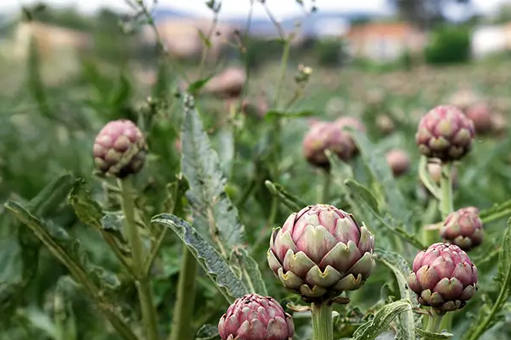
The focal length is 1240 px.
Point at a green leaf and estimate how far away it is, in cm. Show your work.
Pixel: (207, 184)
Endpoints: (185, 97), (228, 249)
Size in the image = sqrt((228 - 185)^2 + (249 - 97)^2) = 158 px
Actual size ≈ 18.4 cm
Depth = focal length * actual size / size in the image = 1240 * 18.4 / 158 = 144.4 cm
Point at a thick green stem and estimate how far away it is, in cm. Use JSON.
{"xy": [149, 324], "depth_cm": 148.8}
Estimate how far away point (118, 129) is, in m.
1.439
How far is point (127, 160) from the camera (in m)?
1.434
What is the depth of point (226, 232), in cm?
141.9
